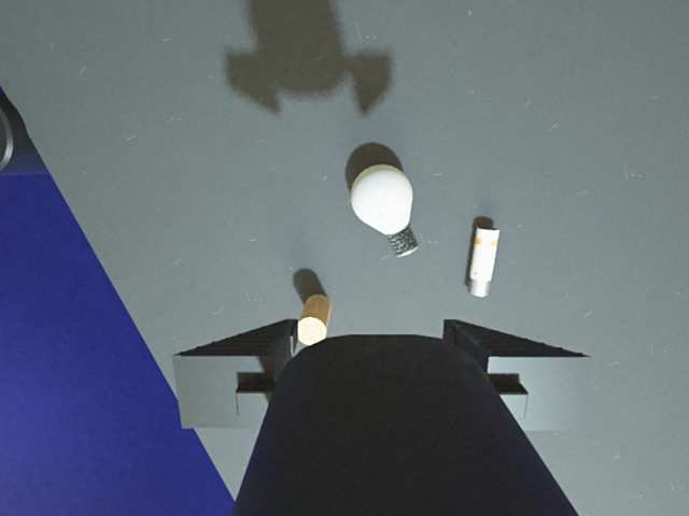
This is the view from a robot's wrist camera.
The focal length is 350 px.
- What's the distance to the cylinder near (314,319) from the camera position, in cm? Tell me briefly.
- The camera is 33.6 centimetres from the cylinder near (314,319).
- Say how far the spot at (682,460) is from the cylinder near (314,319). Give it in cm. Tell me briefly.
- Around 49.7 centimetres, point to point.
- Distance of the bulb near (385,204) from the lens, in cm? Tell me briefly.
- Depth: 30.5 centimetres.
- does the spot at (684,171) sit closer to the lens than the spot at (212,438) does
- Yes.
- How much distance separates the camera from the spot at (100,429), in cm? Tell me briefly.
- Around 146.0 centimetres.
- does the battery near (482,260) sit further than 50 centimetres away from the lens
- No.
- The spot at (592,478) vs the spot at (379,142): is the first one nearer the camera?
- No.
